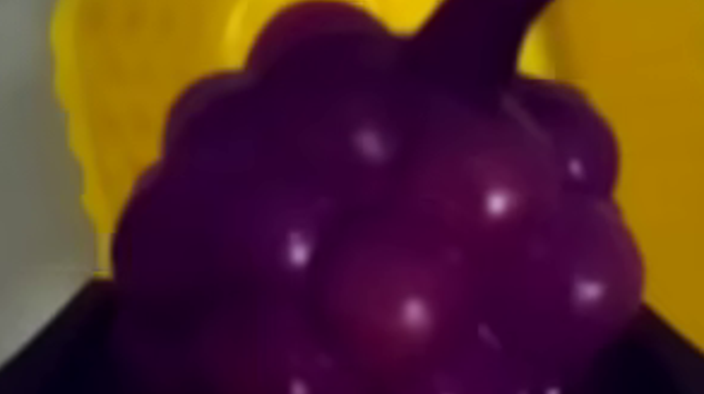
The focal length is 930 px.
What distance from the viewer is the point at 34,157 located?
0.378 meters

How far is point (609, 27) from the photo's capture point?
32.0 centimetres

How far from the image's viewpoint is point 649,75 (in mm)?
302

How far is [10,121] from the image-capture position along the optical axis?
37.7 centimetres

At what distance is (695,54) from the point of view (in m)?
0.264

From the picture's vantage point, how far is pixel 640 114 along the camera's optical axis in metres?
0.318

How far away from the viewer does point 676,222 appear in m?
0.307

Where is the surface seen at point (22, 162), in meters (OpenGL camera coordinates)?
(-0.140, 0.013, -0.379)

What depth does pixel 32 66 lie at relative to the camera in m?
0.373

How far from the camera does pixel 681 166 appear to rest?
298mm
